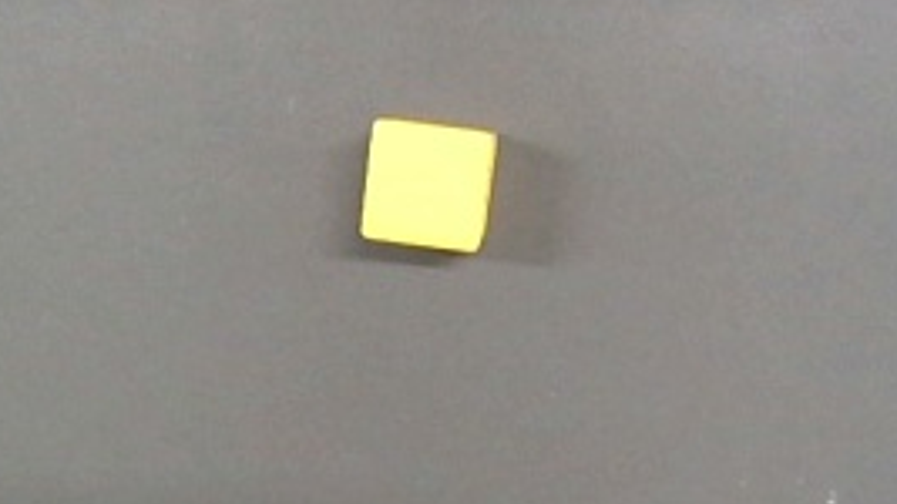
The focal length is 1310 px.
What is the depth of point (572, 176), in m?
0.588
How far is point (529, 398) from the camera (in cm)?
59.9
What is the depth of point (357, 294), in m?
0.597
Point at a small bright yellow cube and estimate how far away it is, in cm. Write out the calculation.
Location: (431, 173)
Edges: (420, 248), (436, 124)
Size in the image = sqrt((436 - 420)^2 + (248 - 124)^2) = 125 px
Actual size ≈ 5.2 cm
Distance = focal length * actual size / size in the image = 1310 * 5.2 / 125 = 54.5 cm
